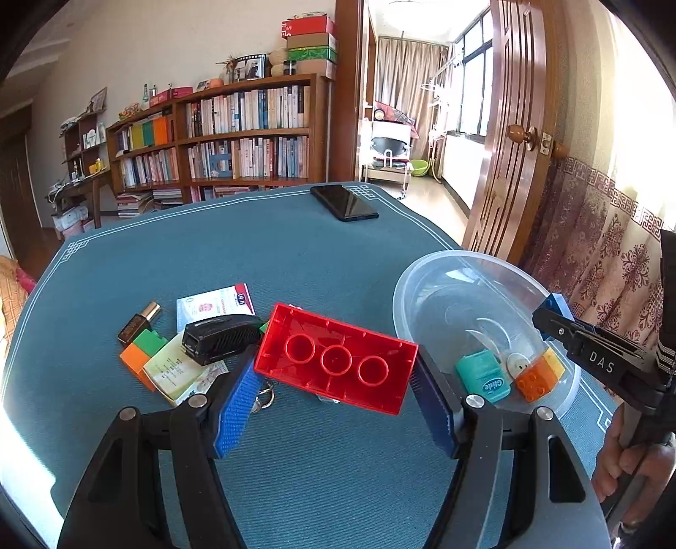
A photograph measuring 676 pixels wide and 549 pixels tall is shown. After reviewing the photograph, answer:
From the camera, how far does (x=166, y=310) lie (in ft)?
0.799

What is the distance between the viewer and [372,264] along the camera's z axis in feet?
1.078

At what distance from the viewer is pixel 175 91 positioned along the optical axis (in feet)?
2.874

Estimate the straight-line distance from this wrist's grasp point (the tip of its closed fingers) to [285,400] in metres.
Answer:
0.086

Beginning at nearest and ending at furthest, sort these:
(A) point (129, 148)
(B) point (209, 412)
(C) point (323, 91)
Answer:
(B) point (209, 412) → (C) point (323, 91) → (A) point (129, 148)

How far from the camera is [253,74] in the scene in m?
0.921

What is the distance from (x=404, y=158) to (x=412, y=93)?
207.8cm

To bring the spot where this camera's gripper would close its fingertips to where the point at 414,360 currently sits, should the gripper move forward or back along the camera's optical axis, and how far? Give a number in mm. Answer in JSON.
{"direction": "back", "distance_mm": 33}

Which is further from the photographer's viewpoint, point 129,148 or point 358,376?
point 129,148

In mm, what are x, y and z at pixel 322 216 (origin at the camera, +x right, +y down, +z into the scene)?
(-19, -113, 437)

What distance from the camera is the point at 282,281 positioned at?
0.964 ft

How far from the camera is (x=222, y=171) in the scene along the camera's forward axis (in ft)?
3.992

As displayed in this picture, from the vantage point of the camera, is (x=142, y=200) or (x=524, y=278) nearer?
(x=524, y=278)

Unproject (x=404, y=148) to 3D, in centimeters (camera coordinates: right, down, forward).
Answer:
(82.8, -155.6, 265.8)

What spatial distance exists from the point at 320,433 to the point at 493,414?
13.7 centimetres

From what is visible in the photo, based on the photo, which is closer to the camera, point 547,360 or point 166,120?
point 547,360

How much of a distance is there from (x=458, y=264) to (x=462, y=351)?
0.369 ft

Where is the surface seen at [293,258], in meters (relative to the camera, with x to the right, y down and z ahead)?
(-0.053, -0.031, 0.331)

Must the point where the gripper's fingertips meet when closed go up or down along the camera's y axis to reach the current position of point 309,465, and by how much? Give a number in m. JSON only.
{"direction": "down", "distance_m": 0.090}

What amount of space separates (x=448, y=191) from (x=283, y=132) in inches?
127.78

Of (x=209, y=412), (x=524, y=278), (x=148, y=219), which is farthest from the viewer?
(x=148, y=219)

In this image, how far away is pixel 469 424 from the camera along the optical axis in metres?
0.064

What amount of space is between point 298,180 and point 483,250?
34.84 inches

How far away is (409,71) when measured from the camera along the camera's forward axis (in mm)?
3322

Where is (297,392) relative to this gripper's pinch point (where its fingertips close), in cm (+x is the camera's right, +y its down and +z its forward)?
(-2.8, 5.2, 6.0)

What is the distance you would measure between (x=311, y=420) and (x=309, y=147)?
1125mm

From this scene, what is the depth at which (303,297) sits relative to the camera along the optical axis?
276mm
